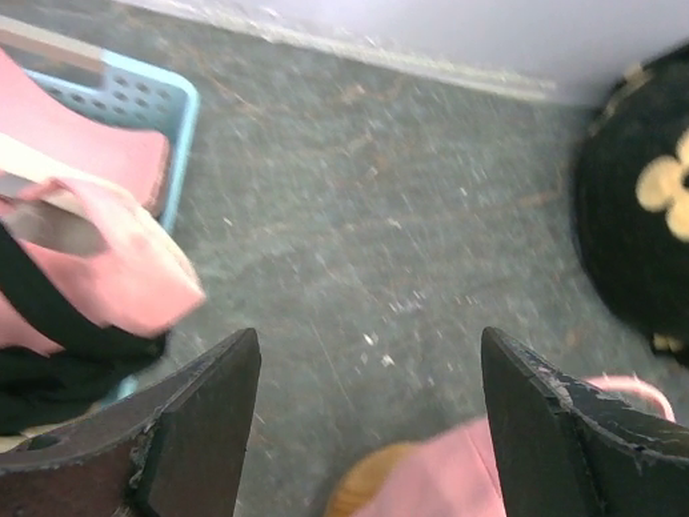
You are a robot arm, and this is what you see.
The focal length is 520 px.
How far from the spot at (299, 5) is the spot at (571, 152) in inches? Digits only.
15.8
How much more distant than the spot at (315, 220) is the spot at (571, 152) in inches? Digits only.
8.0
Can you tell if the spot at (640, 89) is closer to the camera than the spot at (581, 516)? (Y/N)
N
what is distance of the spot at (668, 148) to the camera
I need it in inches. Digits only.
19.6
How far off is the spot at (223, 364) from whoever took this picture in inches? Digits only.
4.5
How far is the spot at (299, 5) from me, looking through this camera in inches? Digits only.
21.2
